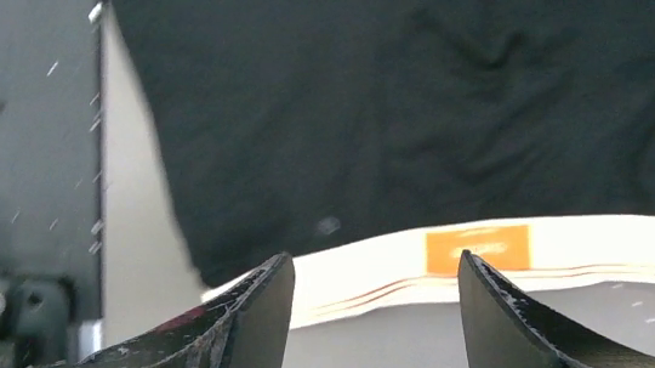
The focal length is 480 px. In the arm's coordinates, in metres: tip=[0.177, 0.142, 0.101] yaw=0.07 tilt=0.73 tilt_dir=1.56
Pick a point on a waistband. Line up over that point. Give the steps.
Waistband: pixel (364, 278)
Spot straight below the gripper: (365, 220)
Error right in the picture: about -0.001 m
Error up in the picture: about -0.027 m
Picture right, in the arm's axes = (cos(yaw), sin(yaw)) = (cos(0.07), sin(0.07)) = (0.998, 0.070)
Picture up, in the arm's axes = (-sin(yaw), cos(yaw)) = (-0.070, 0.998)
Move = error right * picture right + error up * picture up = -0.001 * (0.998, 0.070) + (-0.027) * (-0.070, 0.998) = (0.001, -0.027) m
New position = tip + move = (0.177, 0.142) + (0.001, -0.027) = (0.178, 0.115) m
Distance to move = sqrt(0.001^2 + (-0.027)^2) = 0.027 m
Lined up already (within 0.02 m)? 0.027 >= 0.02, so no
